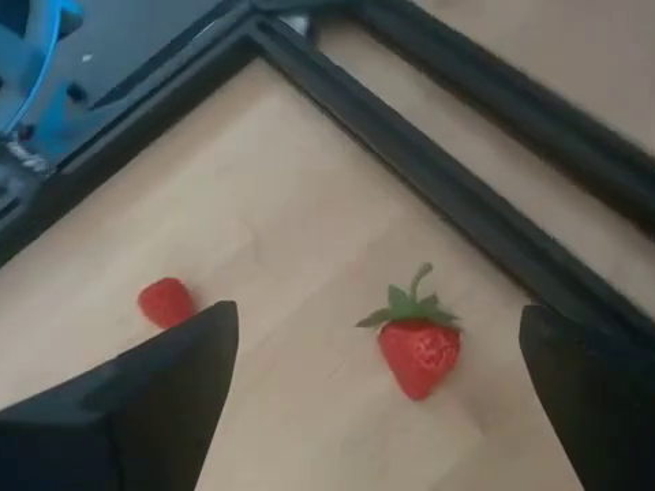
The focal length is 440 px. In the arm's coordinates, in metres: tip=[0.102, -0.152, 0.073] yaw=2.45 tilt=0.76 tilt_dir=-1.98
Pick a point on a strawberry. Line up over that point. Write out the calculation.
Strawberry: pixel (418, 347)
Where the gripper would land: (422, 359)
Error right in the image ≈ -0.001 m
Error up in the image ≈ 0.004 m
Image right, in the arm's axes = (cos(yaw), sin(yaw)) = (cos(2.45), sin(2.45)) = (-0.770, 0.638)
Image up, in the arm's axes = (-sin(yaw), cos(yaw)) = (-0.638, -0.770)
Move = error right × image right + error up × image up = -0.001 × (-0.770, 0.638) + 0.004 × (-0.638, -0.770) = (-0.002, -0.004) m
Goal = tip + move = (0.102, -0.152) + (-0.002, -0.004) = (0.100, -0.156) m
Distance to move = √((-0.002)² + (-0.004)²) = 0.004 m
Lined up before the move (within 0.02 m)? 0.004 < 0.02, so yes
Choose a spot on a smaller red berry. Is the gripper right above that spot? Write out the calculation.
Smaller red berry: pixel (165, 300)
Where the gripper would land: (422, 359)
Error right in the image ≈ -0.127 m
Error up in the image ≈ 0.033 m
Image right, in the arm's axes = (cos(yaw), sin(yaw)) = (cos(2.45), sin(2.45)) = (-0.770, 0.638)
Image up, in the arm's axes = (-sin(yaw), cos(yaw)) = (-0.638, -0.770)
Move = error right × image right + error up × image up = -0.127 × (-0.770, 0.638) + 0.033 × (-0.638, -0.770) = (0.077, -0.106) m
Goal = tip + move = (0.102, -0.152) + (0.077, -0.106) = (0.179, -0.258) m
Distance to move = √(0.077² + (-0.106)²) = 0.131 m
Lined up (within 0.02 m)? 0.131 ≥ 0.02, so no
